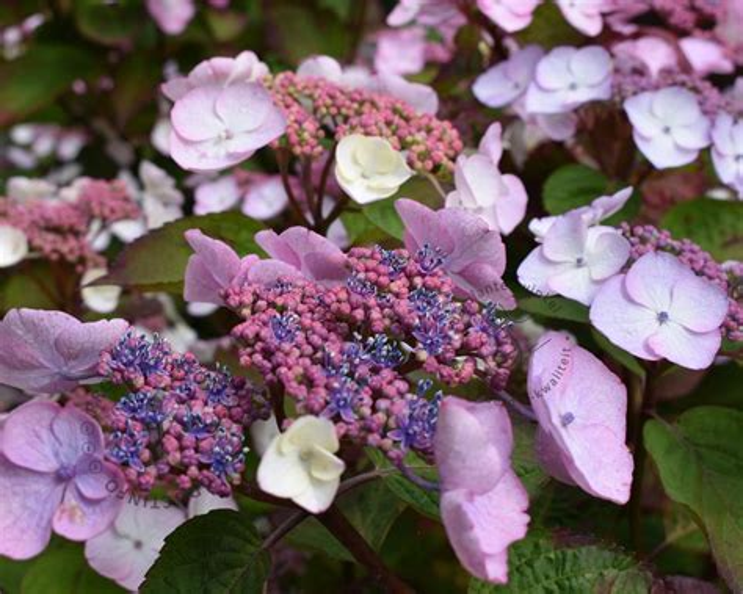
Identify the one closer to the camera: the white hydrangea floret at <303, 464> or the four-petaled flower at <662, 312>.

white hydrangea floret

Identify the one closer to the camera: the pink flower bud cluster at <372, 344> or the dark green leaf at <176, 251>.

pink flower bud cluster

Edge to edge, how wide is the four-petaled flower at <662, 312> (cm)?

3.4

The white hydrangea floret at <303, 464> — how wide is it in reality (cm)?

2.0

